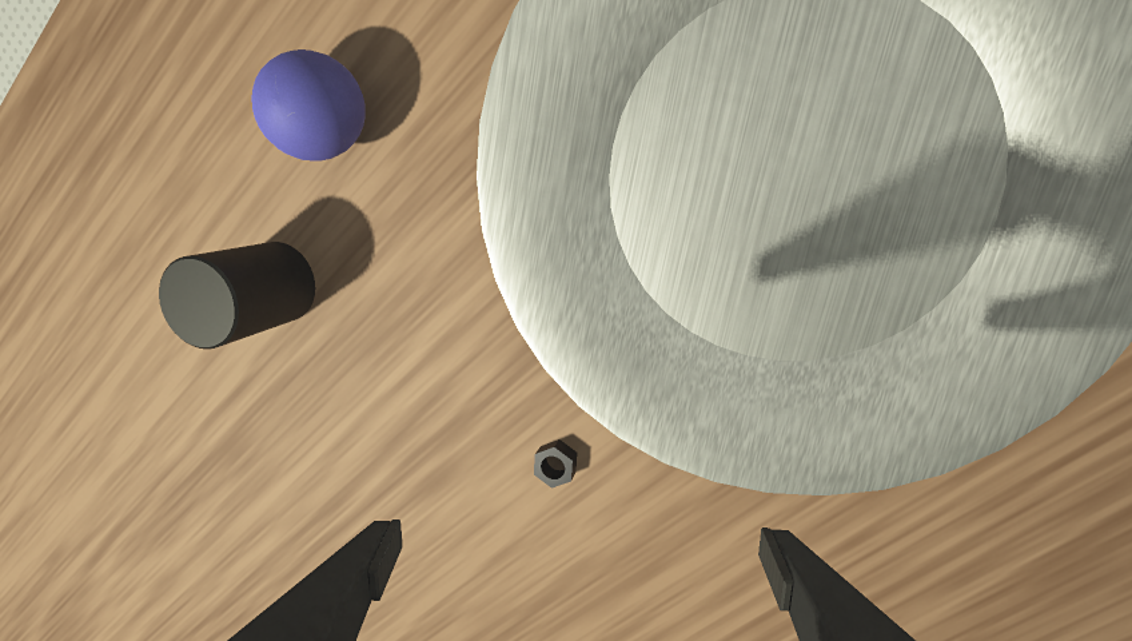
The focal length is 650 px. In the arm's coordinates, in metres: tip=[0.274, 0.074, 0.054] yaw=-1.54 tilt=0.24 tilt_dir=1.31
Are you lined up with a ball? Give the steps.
Ball: pixel (309, 104)
Where the gripper would land: (641, 395)
Error right in the picture ≈ -0.117 m
Error up in the picture ≈ 0.104 m
Picture right, in the arm's axes = (cos(yaw), sin(yaw)) = (cos(-1.54), sin(-1.54)) = (0.031, -1.000)
Picture up, in the arm's axes = (-sin(yaw), cos(yaw)) = (1.000, 0.031)
Move = error right × picture right + error up × picture up = -0.117 × (0.031, -1.000) + 0.104 × (1.000, 0.031) = (0.100, 0.120) m
Goal = tip + move = (0.274, 0.074) + (0.100, 0.120) = (0.374, 0.194) m
Distance to move = √(0.100² + 0.120²) = 0.156 m
Lined up (within 0.02 m)? 0.156 ≥ 0.02, so no
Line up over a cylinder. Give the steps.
Cylinder: pixel (235, 293)
Where the gripper would land: (641, 395)
Error right in the picture ≈ -0.147 m
Error up in the picture ≈ 0.038 m
Picture right, in the arm's axes = (cos(yaw), sin(yaw)) = (cos(-1.54), sin(-1.54)) = (0.031, -1.000)
Picture up, in the arm's axes = (-sin(yaw), cos(yaw)) = (1.000, 0.031)
Move = error right × picture right + error up × picture up = -0.147 × (0.031, -1.000) + 0.038 × (1.000, 0.031) = (0.033, 0.148) m
Goal = tip + move = (0.274, 0.074) + (0.033, 0.148) = (0.307, 0.222) m
Distance to move = √(0.033² + 0.148²) = 0.152 m
Lined up already (within 0.02 m)? 0.152 ≥ 0.02, so no
